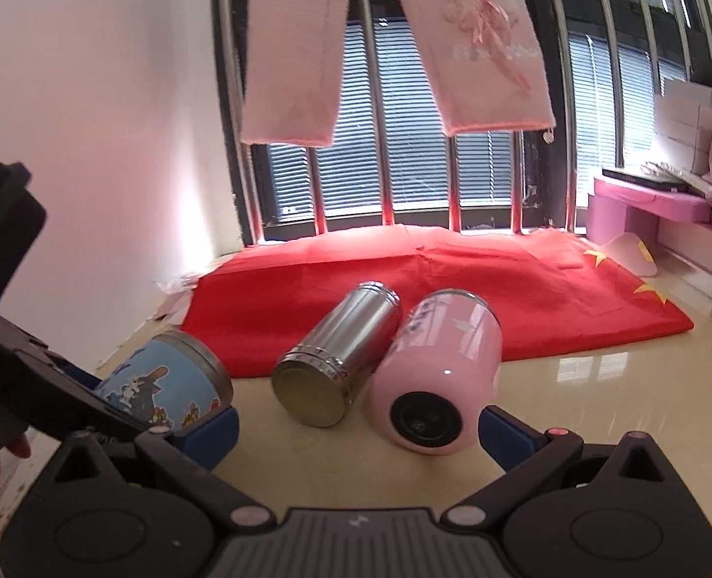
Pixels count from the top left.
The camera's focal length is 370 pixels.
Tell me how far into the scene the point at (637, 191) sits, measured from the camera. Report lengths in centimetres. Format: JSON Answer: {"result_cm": 48.9}
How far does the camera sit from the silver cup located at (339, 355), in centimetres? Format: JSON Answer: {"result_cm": 26.2}
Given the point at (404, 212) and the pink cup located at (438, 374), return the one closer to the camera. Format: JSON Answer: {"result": "pink cup located at (438, 374)"}
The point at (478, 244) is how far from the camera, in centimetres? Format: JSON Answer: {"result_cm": 54.2}
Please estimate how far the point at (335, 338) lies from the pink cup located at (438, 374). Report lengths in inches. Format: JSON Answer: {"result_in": 4.0}
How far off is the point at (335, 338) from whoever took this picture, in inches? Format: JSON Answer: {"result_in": 11.1}
